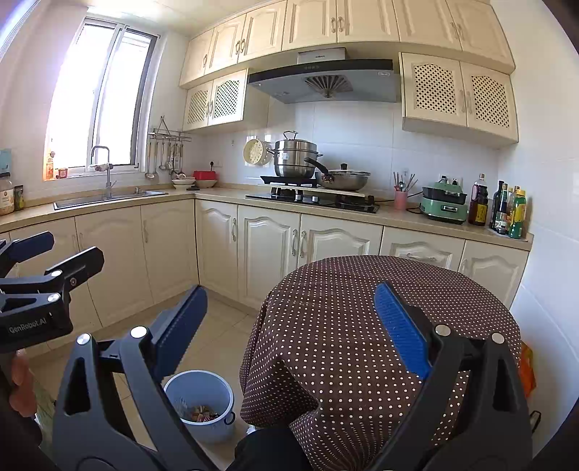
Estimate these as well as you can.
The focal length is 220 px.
Which is the more distant of pixel <334, 196> and the light blue bin at <201, 403>?
Pixel <334, 196>, I'd say.

Tell me: pixel <164, 278> or pixel <430, 199>, which is nearer the camera?
Pixel <430, 199>, it seems.

how far is it the light blue bin at <201, 403> to the brown dotted cloth at <362, 326>
I'd say 79.9 centimetres.

Which object lies further away from the lens, pixel <219, 190> or the brown dotted cloth at <362, 326>?
Pixel <219, 190> sits farther back.

Which of pixel <240, 304> and pixel <145, 212> is the camera farther from?
Pixel <240, 304>, by depth.

Give me the depth of pixel <430, 69>.
Somewhere near 85.3 centimetres.

How much distance lies between pixel <219, 190> and pixel <164, 278>, point to point?
I get 82.7 centimetres.

